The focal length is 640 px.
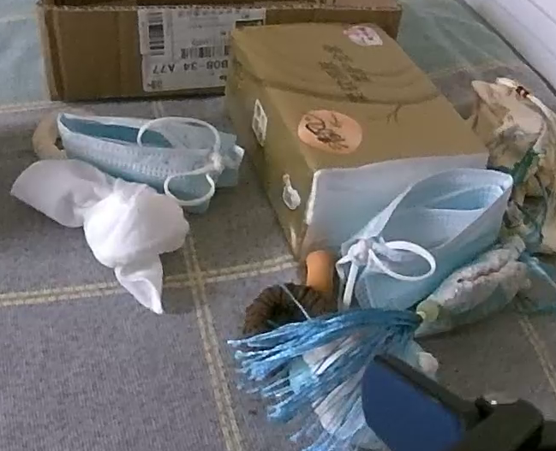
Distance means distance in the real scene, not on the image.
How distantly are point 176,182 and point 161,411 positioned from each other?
11.0 cm

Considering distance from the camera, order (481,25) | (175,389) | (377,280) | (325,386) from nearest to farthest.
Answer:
(325,386), (175,389), (377,280), (481,25)

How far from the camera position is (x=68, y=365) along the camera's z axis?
9.94 inches

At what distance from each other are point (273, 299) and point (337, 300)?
33 mm

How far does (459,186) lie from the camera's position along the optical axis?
285 millimetres

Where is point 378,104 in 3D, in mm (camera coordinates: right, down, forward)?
(50, -58, 304)

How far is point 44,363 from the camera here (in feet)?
0.825

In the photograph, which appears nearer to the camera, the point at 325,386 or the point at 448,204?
the point at 325,386

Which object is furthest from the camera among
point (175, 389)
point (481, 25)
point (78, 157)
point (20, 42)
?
point (481, 25)

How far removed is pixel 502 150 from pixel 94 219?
0.698ft

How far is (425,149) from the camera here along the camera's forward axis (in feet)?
0.938

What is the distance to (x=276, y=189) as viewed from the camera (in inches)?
12.40

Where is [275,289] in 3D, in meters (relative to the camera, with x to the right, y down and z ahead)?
(-0.001, 0.027, 0.274)

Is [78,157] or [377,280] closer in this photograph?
[377,280]

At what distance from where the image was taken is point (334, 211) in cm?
28.4

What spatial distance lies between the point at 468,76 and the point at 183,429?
33.3cm

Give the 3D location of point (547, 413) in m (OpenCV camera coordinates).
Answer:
(0.124, 0.083, 0.262)

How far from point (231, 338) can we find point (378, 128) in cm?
11.5

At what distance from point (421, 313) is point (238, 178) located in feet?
0.434

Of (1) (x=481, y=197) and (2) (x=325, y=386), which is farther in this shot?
(1) (x=481, y=197)

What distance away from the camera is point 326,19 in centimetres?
37.1

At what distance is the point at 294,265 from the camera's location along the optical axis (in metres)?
0.306

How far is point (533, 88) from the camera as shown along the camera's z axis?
0.449 m
